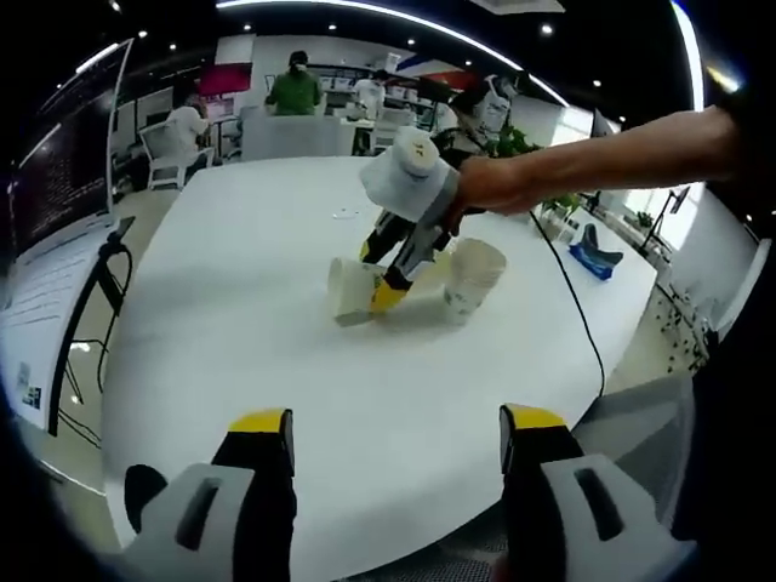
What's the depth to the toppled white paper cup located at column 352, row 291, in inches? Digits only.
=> 12.3
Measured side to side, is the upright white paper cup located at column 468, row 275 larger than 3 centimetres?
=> Yes
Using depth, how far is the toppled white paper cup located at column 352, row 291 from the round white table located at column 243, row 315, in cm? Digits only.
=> 16.0
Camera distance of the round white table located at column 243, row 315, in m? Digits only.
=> 0.309
